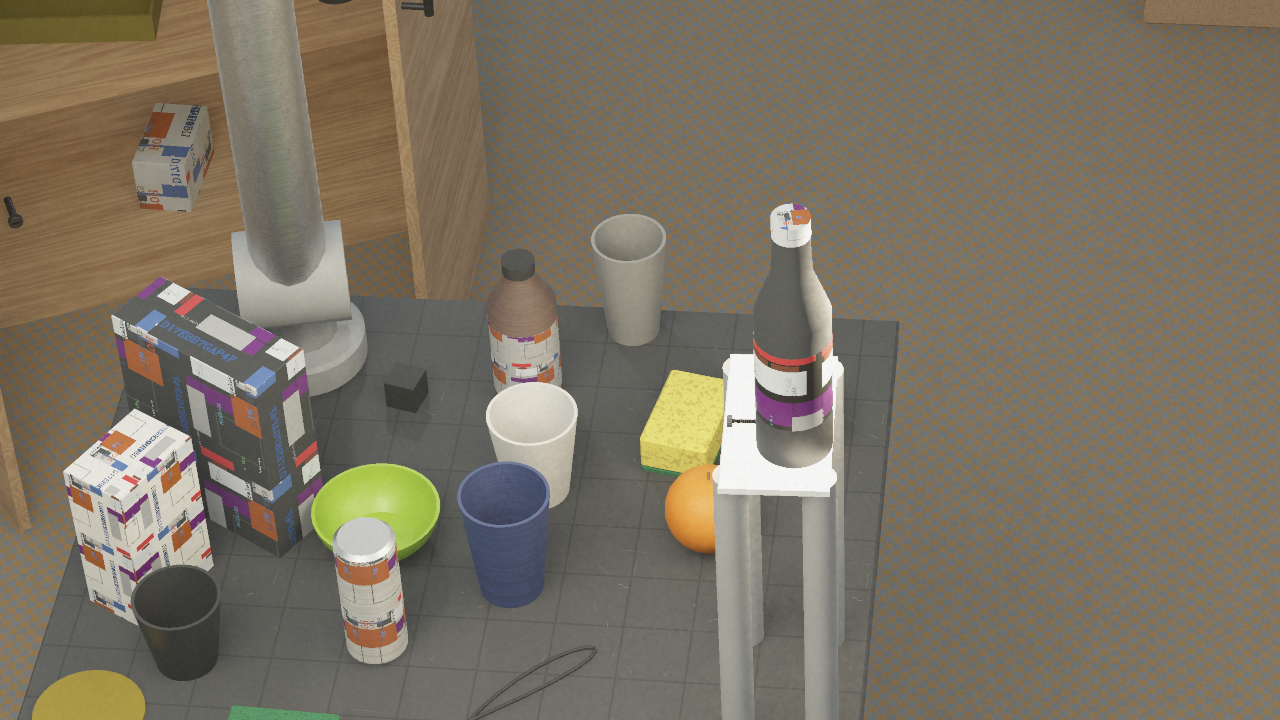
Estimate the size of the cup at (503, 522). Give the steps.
Physical span ≈ 12.7 cm
Edges: (503, 462), (503, 607)
Span in pixels = 607 - 462 = 145 px
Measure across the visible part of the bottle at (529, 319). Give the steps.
Physical span ≈ 6.1 cm
Edges: (488, 323), (556, 317)
Span in pixels = √((556 - 488)² + (323 - 317)²) = 68 px
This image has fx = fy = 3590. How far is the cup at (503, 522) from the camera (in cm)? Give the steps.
Distance = focal length × physical span / span in pixels = 3590 × 12.7 / 145 = 314.4 cm
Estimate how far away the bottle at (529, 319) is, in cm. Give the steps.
Distance = focal length × physical span / span in pixels = 3590 × 6.1 / 68 = 322.0 cm
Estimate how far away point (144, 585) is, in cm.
305.7
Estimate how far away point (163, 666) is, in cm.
306.2
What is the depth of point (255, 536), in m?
3.18
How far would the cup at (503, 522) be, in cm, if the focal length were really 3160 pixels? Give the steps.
Distance = focal length × physical span / span in pixels = 3160 × 12.7 / 145 = 276.8 cm
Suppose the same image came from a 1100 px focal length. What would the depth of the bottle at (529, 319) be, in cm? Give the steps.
Distance = focal length × physical span / span in pixels = 1100 × 6.1 / 68 = 98.7 cm
